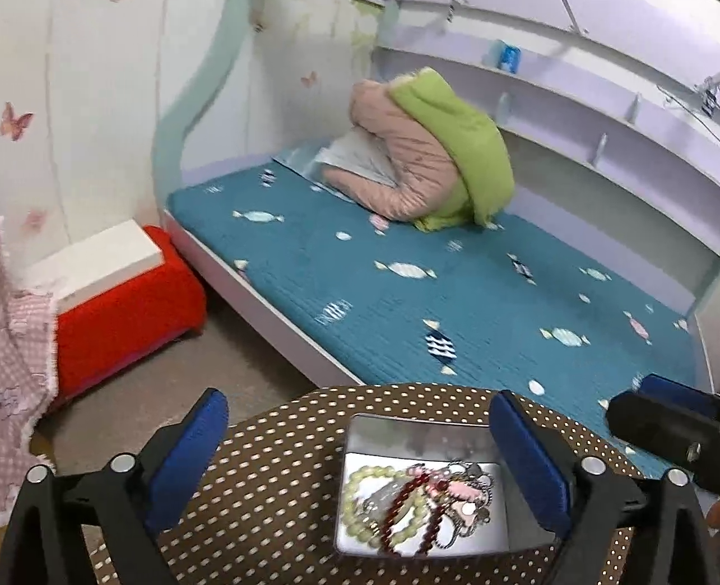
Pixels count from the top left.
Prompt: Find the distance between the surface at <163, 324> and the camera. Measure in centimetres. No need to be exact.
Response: around 101 centimetres

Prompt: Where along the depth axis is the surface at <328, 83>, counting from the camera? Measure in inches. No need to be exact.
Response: around 56 inches

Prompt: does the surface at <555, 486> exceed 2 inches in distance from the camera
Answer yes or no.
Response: yes

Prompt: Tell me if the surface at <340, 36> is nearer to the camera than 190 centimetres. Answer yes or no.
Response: yes

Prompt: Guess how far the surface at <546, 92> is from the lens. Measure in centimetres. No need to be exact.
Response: around 111 centimetres

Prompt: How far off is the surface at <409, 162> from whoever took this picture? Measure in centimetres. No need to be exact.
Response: around 109 centimetres

